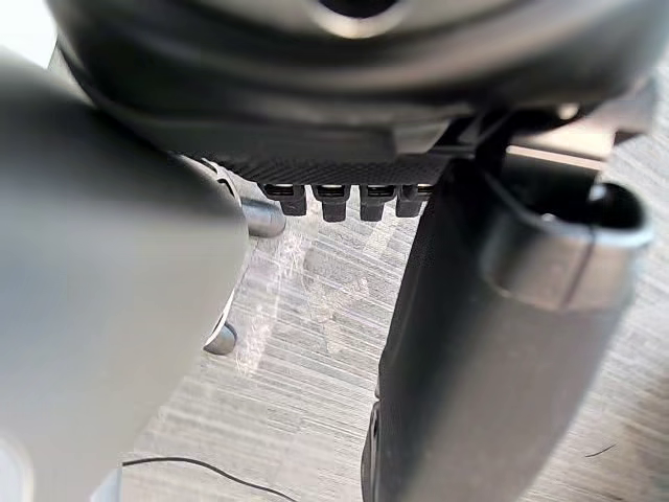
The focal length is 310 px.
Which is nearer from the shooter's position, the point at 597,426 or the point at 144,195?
the point at 144,195

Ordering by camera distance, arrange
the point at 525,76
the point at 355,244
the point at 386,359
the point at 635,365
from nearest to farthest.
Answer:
the point at 525,76 < the point at 386,359 < the point at 355,244 < the point at 635,365

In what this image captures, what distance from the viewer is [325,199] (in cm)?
11.7

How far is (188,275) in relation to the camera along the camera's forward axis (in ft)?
0.310

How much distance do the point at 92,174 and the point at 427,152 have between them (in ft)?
0.224

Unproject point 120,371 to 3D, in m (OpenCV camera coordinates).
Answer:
(-0.058, 0.026, 0.078)

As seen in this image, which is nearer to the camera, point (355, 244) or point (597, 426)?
point (355, 244)

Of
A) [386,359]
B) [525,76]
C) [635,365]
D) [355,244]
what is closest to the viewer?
[525,76]

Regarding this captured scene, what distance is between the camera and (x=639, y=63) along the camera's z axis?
38 millimetres

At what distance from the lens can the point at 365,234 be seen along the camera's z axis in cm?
61.5

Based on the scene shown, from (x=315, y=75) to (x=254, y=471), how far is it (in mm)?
823

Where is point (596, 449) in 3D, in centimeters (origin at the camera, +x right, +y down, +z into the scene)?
(67.2, 49.9, 84.6)

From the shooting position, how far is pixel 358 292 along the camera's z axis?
63.7 cm

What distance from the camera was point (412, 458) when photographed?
63 mm

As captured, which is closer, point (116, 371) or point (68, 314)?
point (68, 314)

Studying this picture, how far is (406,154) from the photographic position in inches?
2.30

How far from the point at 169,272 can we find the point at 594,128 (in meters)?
0.096

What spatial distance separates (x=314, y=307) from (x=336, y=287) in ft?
0.203

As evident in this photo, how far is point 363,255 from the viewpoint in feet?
2.044

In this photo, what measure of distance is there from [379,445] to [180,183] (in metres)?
0.087

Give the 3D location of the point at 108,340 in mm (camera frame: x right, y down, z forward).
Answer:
(-54, 16, 68)

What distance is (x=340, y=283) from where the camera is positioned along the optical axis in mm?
628

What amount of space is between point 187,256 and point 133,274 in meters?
0.022
